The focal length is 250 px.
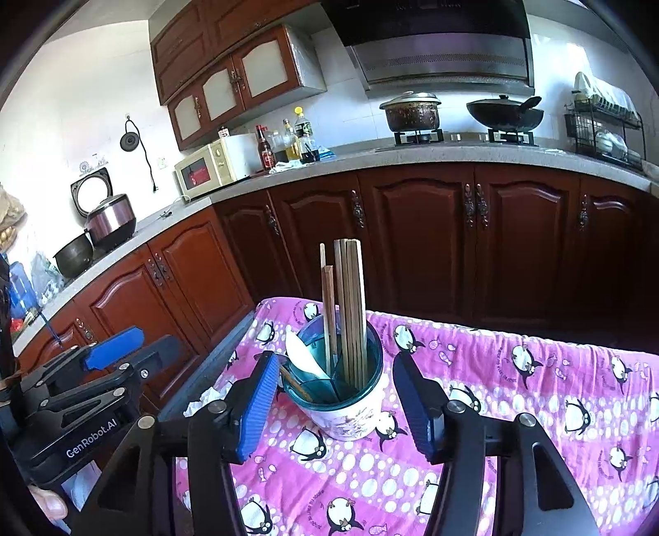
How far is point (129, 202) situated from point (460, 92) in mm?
1661

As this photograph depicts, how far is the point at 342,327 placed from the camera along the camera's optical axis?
30.8 centimetres

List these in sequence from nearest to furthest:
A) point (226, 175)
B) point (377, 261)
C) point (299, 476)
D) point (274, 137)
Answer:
1. point (299, 476)
2. point (377, 261)
3. point (274, 137)
4. point (226, 175)

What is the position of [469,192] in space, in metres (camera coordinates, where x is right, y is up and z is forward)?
(0.441, 0.322, 0.683)

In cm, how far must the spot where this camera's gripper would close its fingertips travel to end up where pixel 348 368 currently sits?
19.1

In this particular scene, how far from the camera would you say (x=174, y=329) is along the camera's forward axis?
103.0 centimetres

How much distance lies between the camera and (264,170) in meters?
1.321

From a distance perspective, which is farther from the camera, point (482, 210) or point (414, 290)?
point (414, 290)

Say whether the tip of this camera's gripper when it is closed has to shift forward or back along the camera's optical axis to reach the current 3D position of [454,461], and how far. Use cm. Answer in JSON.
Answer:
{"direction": "back", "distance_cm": 7.6}

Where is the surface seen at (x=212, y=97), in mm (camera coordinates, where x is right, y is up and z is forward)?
(-715, 1164, 1056)

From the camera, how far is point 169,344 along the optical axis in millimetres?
141

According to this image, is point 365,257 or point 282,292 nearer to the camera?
point 365,257

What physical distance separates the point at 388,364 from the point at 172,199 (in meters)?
1.721

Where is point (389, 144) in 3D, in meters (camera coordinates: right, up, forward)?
(0.293, 0.760, 1.116)

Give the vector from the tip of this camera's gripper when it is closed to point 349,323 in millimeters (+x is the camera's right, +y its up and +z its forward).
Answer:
(19, 1, 169)

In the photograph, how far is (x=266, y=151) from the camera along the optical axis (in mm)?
1170

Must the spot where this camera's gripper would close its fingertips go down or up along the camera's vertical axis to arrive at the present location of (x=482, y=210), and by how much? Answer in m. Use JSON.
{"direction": "up", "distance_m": 0.307}

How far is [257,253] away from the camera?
4.075 ft

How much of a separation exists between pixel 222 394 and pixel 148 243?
2.816ft

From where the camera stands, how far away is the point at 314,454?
296 mm

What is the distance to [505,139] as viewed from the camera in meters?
0.702

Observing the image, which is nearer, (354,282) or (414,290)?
(354,282)

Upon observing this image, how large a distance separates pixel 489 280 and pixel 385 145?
2.702ft

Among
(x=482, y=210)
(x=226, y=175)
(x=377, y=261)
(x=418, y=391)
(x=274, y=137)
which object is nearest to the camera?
(x=418, y=391)

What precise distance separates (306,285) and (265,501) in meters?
1.043

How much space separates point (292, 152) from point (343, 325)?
1.112 m

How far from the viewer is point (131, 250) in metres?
0.806
